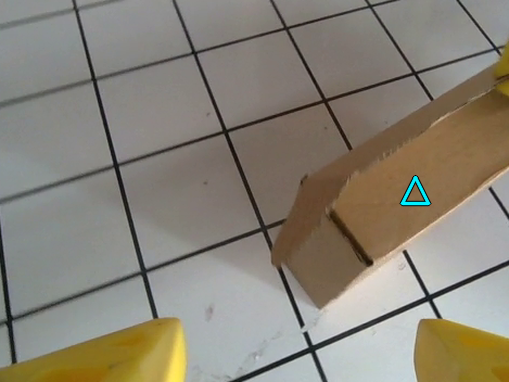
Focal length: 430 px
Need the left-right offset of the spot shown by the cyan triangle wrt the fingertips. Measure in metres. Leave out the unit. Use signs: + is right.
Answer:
0.056
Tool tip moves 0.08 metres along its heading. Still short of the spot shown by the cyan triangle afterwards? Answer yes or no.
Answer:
yes
